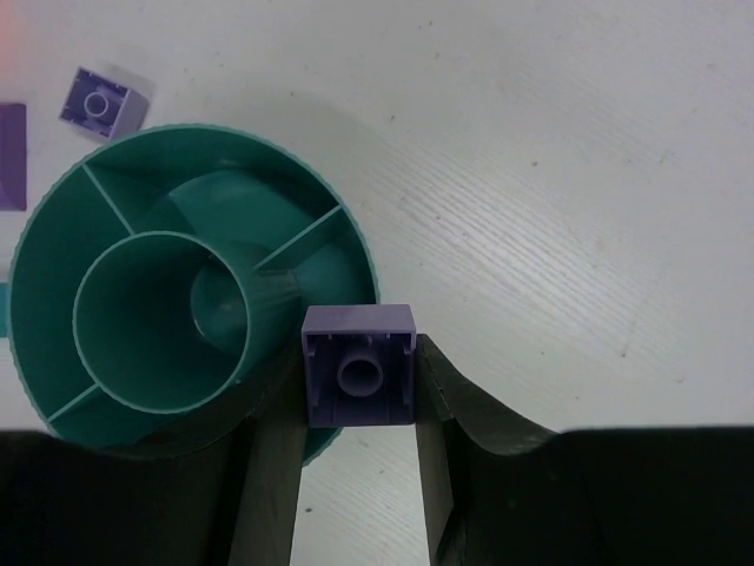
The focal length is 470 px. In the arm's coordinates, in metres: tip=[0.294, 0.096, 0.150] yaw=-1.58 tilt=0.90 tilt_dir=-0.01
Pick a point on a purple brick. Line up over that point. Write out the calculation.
Purple brick: at (359, 347)
Going straight down, the gripper lands at: (363, 346)
Offset right in the image ≈ 0.000 m
Offset up in the image ≈ 0.001 m
Image right, in the arm's axes = (cos(yaw), sin(yaw)) = (cos(-1.58), sin(-1.58)) = (-0.009, -1.000)
Image up, in the arm's axes = (-sin(yaw), cos(yaw)) = (1.000, -0.009)
Move = offset right × image right + offset up × image up = 0.000 × (-0.009, -1.000) + 0.001 × (1.000, -0.009) = (0.001, 0.000) m
Goal = tip + move = (0.294, 0.096) + (0.001, 0.000) = (0.295, 0.096) m
Length of the move = √(0.001² + 0.000²) = 0.001 m
Lined up before the move (within 0.02 m)? 0.001 < 0.02, so yes
